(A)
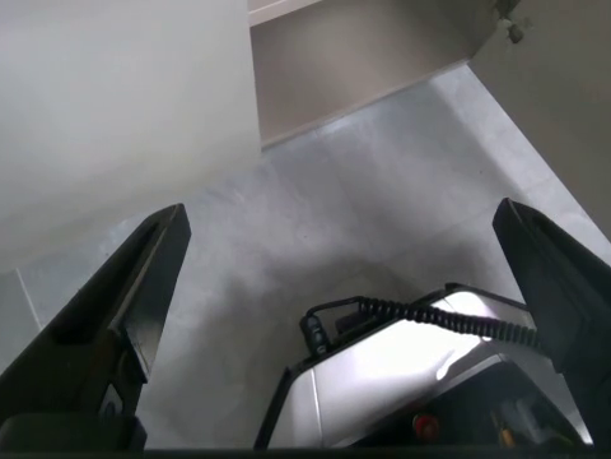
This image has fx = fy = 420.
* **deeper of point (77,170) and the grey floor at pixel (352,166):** the grey floor at pixel (352,166)
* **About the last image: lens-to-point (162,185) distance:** 54.2 cm
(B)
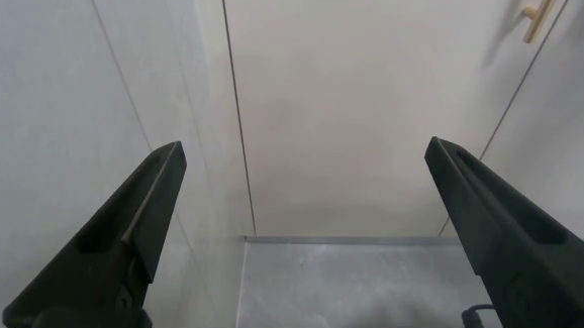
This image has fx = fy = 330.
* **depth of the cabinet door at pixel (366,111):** 48.3 cm
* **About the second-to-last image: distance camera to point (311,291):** 72.2 cm
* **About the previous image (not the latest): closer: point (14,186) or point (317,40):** point (14,186)
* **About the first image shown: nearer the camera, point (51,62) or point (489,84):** point (51,62)
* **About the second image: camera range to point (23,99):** 13.6 cm
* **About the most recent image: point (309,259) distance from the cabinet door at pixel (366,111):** 45.3 cm
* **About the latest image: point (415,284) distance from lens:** 76.9 cm
